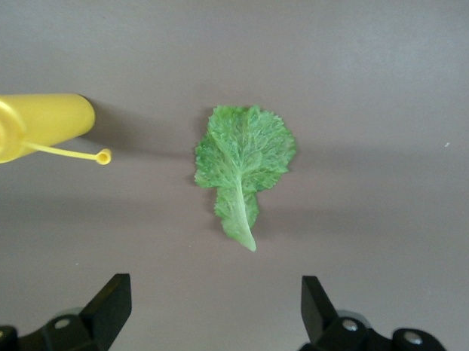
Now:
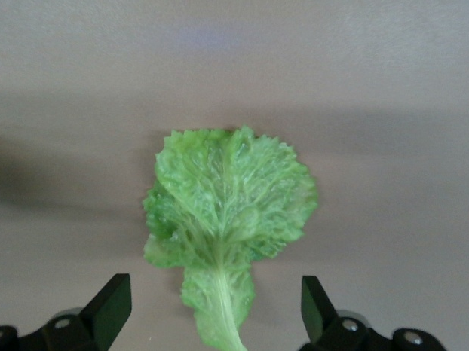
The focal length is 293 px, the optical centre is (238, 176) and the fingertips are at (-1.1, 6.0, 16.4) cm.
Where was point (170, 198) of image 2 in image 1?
[210, 147]
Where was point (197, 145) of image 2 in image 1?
[228, 115]
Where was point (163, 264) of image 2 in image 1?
[206, 184]
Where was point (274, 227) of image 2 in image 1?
[271, 163]
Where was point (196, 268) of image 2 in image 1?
[225, 188]
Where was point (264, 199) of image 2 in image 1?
[265, 148]
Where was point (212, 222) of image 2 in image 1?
[236, 159]
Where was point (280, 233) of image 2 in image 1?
[274, 167]
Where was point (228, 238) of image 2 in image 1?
[244, 168]
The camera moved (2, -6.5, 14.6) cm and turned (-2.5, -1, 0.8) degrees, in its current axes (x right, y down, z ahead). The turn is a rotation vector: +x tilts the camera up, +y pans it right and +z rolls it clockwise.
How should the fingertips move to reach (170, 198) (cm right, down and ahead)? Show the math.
Same point in image 1: (210, 147)
Lens distortion: small
Without the rotation = (210, 147) rotated by (2.5, 1, -0.8) degrees = (215, 134)
Disparity in y = 134 − 198 = -64 px
Pixels from centre = 134 − 176 = -42 px
Depth = (focal length × move down − pixels from centre × move ahead) ÷ disparity = (293 × (-6.5) − (-42) × 14.6) ÷ (-64) = (-1904.5 − (-613.2)) ÷ (-64) = -1291.3 ÷ (-64) = 20.2 cm
Right of the camera = (x − centre x) × depth ÷ focal length = (170 − 238) × 20.2 ÷ 293 = -4.7 cm
Down from the camera = (y − centre y) × depth ÷ focal length = (198 − 176) × 20.2 ÷ 293 = 1.5 cm
Offset = (right, down, depth) − fingertips = (-4.7, 1.5, 20.2) − (-1.1, 6.0, 16.4) = (-3.6, -4.5, 3.8) cm
Between the fingers? no
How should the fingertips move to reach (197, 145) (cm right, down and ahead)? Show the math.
Same point in image 1: (228, 115)
Lens distortion: small
Without the rotation = (228, 115) rotated by (2.5, 1, -0.8) degrees = (232, 102)
Disparity in y = 102 − 145 = -43 px
Pixels from centre = 102 − 176 = -74 px
Depth = (focal length × move down − pixels from centre × move ahead) ÷ disparity = (293 × (-6.5) − (-74) × 14.6) ÷ (-43) = (-1904.5 − (-1080.4)) ÷ (-43) = -824.1 ÷ (-43) = 19.2 cm
Right of the camera = (x − centre x) × depth ÷ focal length = (197 − 238) × 19.2 ÷ 293 = -2.7 cm
Down from the camera = (y − centre y) × depth ÷ focal length = (145 − 176) × 19.2 ÷ 293 = -2.0 cm
Offset = (right, down, depth) − fingertips = (-2.7, -2.0, 19.2) − (-1.1, 6.0, 16.4) = (-1.6, -8.0, 2.8) cm
Between the fingers? no
